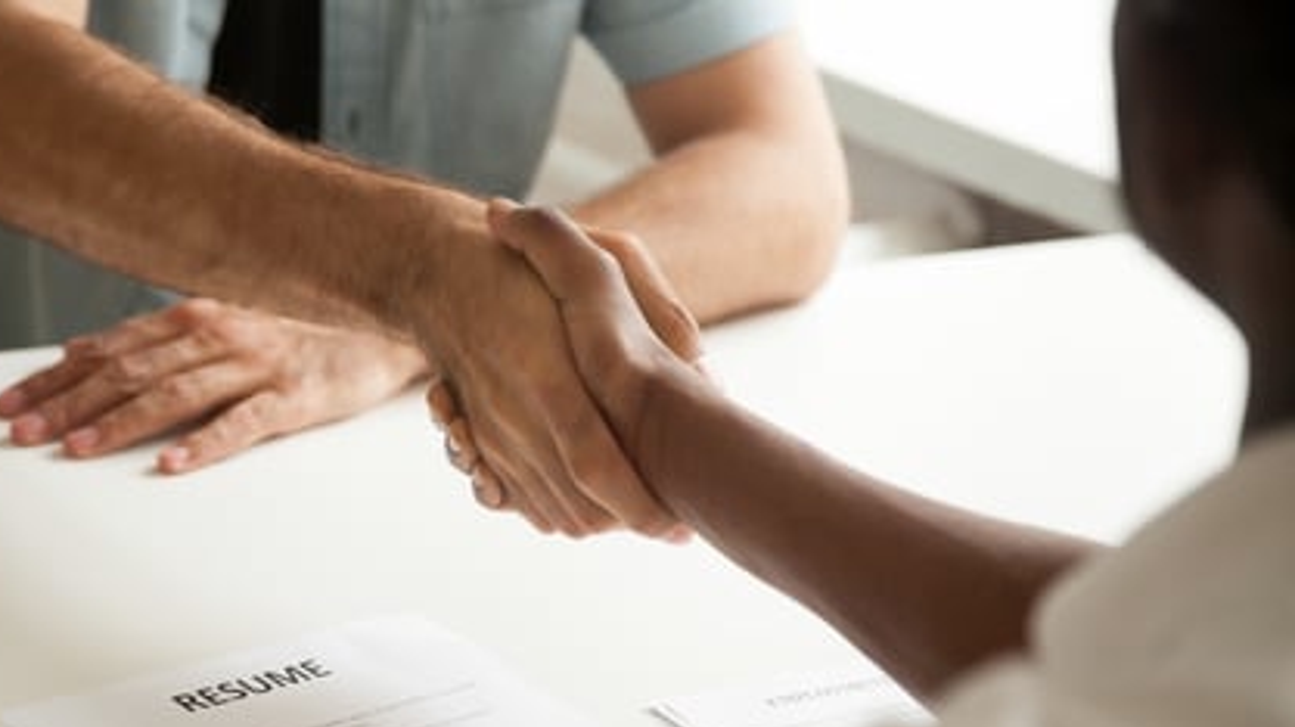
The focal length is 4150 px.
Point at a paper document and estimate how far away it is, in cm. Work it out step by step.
Location: (790, 713)
Opposite edges: (659, 716), (914, 700)
Size in pixels = √((914 - 659)² + (716 - 700)²) = 256 px
Physical size ≈ 14.0 cm
Distance from the camera = focal length · physical size / size in pixels = 4150 · 14.0 / 256 = 227.0 cm
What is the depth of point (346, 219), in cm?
259.2
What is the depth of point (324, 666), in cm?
229.9
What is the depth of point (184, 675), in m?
2.28
